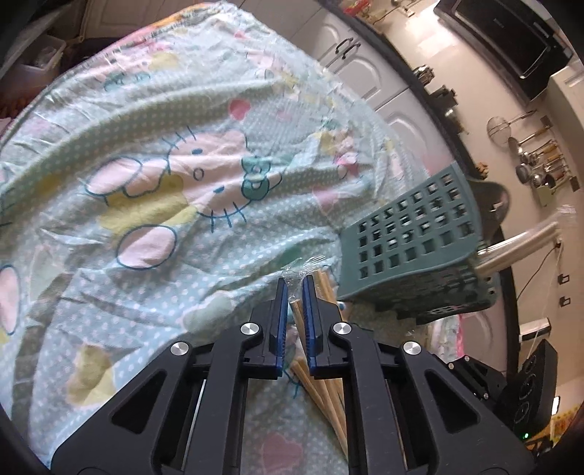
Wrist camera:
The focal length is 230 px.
From where this photo was taken, how far away is the point at x=174, y=375? Answer: 4.9 cm
From where this photo was taken, how far away is the point at x=265, y=360? Answer: 6.4 cm
From where this photo was taken, how far away is the point at x=439, y=255? Answer: 11.7 cm
From where this photo was taken, how far away is the point at x=434, y=119? Answer: 59.9 cm
From where this photo was taken, how far away is the point at x=106, y=288? Answer: 7.9 cm
From where this photo was taken, how far away is the point at x=403, y=118? Answer: 69.9 cm
How far into the scene is the point at x=373, y=157, counting from the camera? Answer: 32.5 cm
Could you tell me how far apart the point at x=439, y=255 and the point at x=106, y=288 really are? Answer: 18.5 cm
